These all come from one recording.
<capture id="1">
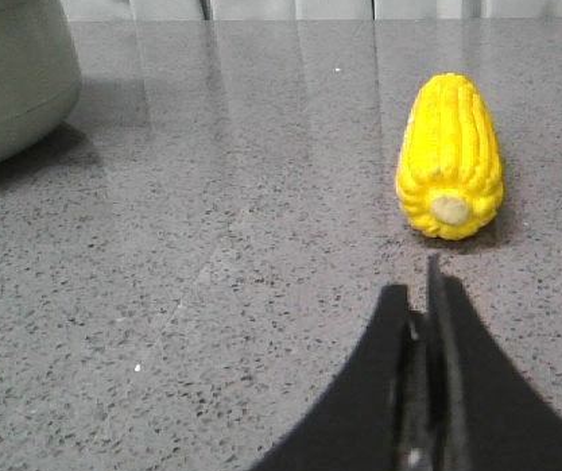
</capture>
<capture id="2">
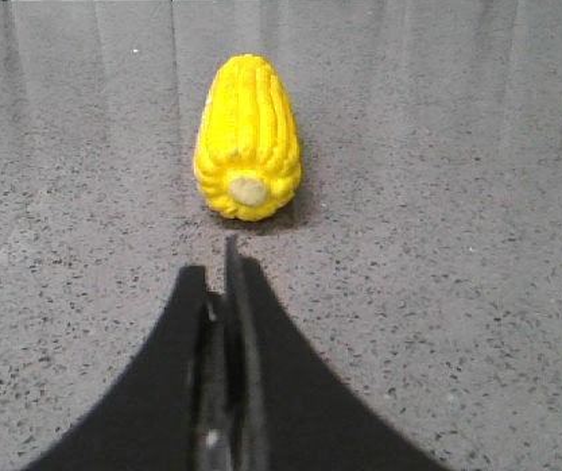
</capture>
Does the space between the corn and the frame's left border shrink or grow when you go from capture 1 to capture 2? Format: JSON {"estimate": "shrink"}
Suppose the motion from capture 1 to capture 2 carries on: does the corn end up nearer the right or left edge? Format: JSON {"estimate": "left"}
